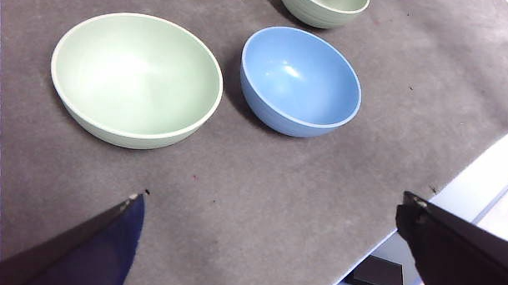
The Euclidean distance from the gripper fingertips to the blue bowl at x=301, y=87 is 331 mm.
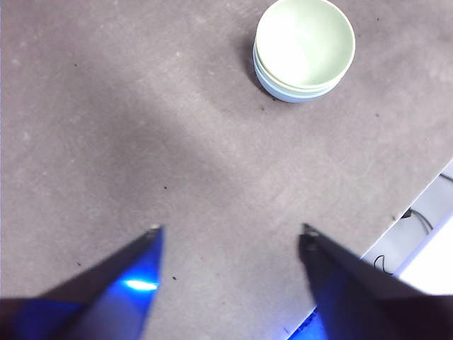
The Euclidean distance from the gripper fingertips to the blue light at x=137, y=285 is 50 mm.
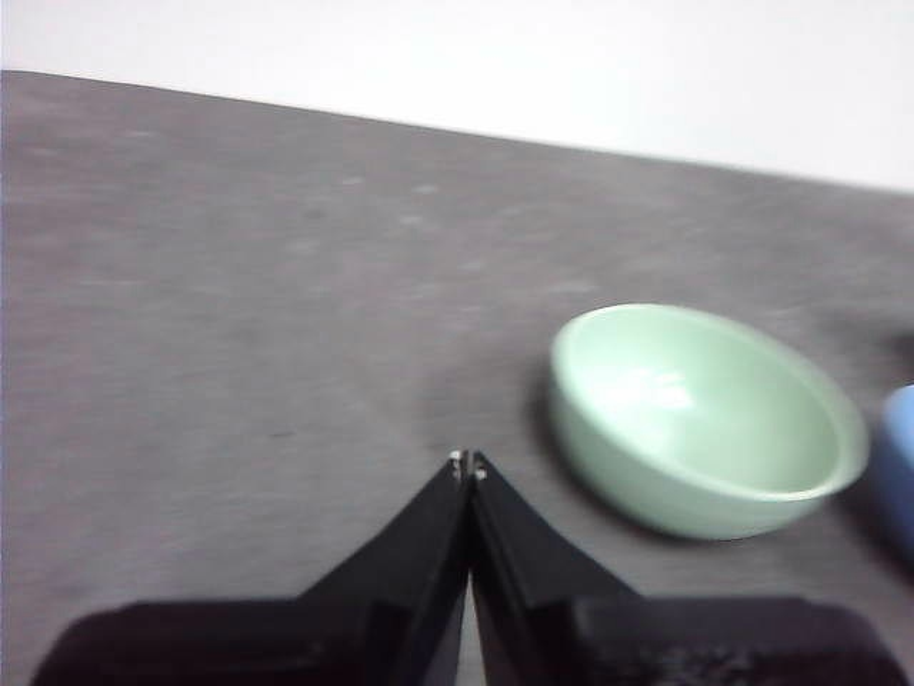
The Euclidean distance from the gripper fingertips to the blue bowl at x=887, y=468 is 267 mm.
